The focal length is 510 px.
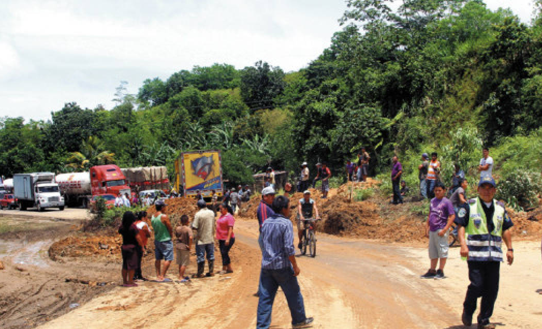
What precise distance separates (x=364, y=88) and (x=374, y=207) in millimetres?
14045

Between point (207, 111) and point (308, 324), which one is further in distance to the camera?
point (207, 111)

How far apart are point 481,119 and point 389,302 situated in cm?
1980

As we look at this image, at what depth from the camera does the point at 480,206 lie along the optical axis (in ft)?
21.2

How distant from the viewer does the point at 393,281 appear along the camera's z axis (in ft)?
34.4

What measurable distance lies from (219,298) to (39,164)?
66347 mm

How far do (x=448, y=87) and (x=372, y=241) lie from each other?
1541cm

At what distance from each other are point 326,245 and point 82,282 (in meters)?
7.65

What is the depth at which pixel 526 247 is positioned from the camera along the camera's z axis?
512 inches

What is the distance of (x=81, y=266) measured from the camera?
15779 mm

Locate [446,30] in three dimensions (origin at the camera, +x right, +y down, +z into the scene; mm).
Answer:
(11554, -8828, 33458)

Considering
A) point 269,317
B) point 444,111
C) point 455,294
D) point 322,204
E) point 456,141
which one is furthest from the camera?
point 444,111

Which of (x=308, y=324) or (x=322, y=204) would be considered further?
(x=322, y=204)

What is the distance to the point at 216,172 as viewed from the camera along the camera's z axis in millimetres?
29183

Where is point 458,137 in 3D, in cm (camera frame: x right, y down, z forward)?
(656, -96, 1783)

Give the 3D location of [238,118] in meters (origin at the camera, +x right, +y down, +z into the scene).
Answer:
(-4.36, -6.35, 70.17)

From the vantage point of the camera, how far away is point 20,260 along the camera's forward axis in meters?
18.1

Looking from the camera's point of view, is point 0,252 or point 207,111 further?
point 207,111

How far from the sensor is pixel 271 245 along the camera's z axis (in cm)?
697

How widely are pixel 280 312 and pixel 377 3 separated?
33.1 metres

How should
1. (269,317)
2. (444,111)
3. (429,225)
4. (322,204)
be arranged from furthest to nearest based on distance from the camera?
(444,111), (322,204), (429,225), (269,317)

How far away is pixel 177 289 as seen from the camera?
37.3 ft

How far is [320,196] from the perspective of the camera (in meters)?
26.1
